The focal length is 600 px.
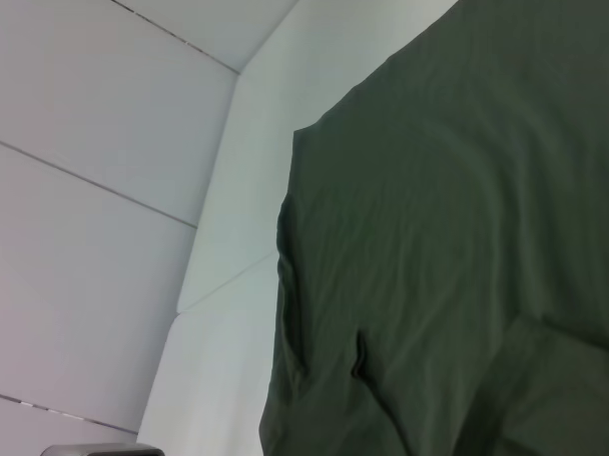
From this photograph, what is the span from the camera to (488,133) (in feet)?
1.651

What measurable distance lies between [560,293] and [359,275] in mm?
240

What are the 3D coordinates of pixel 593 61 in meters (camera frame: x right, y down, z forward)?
(0.207, -0.120, 0.437)

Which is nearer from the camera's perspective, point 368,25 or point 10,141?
point 368,25

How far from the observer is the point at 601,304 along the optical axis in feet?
1.133

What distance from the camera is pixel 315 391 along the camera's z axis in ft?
1.838

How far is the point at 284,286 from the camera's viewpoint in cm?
69.0

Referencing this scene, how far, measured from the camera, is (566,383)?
342 millimetres

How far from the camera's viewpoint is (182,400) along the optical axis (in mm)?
897

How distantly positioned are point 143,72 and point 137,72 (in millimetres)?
13

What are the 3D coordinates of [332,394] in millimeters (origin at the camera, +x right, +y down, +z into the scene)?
(24, 147, 536)

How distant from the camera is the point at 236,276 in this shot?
90.1cm

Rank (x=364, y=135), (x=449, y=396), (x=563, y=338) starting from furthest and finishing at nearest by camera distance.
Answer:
(x=364, y=135) > (x=449, y=396) > (x=563, y=338)

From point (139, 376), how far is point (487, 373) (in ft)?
2.785

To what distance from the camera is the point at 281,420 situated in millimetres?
581

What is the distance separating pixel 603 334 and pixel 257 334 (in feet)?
1.576

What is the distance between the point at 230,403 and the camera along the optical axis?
74.5 centimetres

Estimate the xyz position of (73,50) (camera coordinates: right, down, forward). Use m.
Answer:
(-0.446, -0.344, 1.197)

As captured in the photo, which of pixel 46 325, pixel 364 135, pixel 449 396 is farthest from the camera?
pixel 46 325

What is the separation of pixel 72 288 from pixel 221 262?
296 millimetres

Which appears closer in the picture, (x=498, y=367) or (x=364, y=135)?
(x=498, y=367)

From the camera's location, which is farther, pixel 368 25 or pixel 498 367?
pixel 368 25

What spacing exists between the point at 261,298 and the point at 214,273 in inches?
9.11
